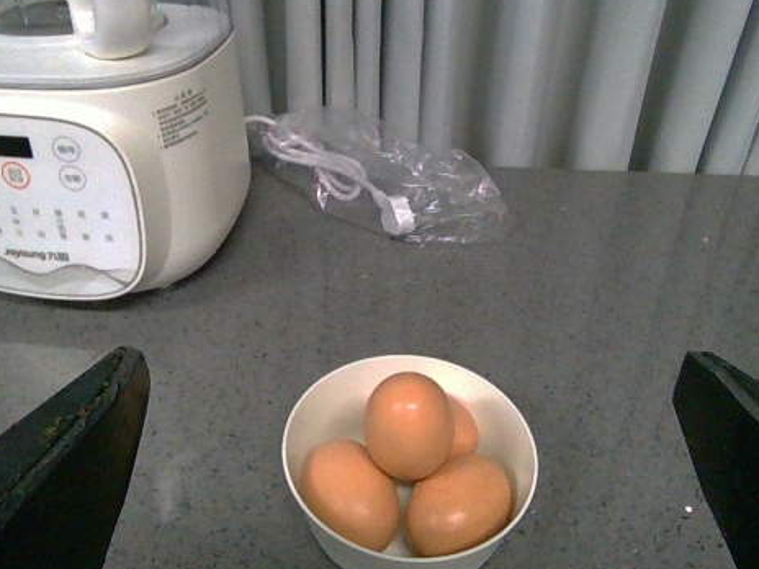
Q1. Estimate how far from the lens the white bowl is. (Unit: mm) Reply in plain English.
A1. Along the camera's viewing axis, the white bowl is 340mm out.

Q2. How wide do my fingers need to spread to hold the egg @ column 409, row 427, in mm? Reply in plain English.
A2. The span of the egg @ column 409, row 427 from edge to edge is 40mm.

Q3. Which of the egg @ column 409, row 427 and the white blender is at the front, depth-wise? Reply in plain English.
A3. Looking at the egg @ column 409, row 427 and the white blender, the camera sits closer to the egg.

